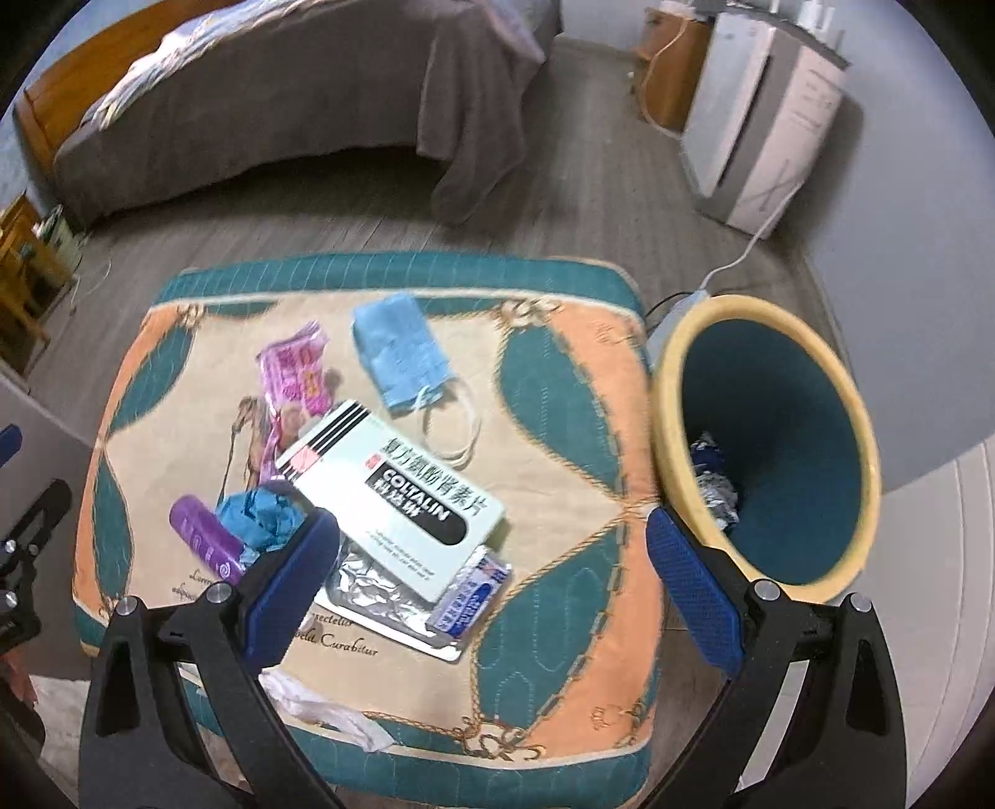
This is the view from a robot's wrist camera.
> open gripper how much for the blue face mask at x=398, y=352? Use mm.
54 mm
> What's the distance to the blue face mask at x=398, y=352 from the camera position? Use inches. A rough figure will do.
10 in
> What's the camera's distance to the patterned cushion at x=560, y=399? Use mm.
256 mm
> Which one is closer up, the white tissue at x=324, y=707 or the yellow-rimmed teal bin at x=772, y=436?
The white tissue
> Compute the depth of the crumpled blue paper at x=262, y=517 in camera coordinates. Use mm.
189 mm
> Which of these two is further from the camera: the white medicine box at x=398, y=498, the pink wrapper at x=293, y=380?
The pink wrapper
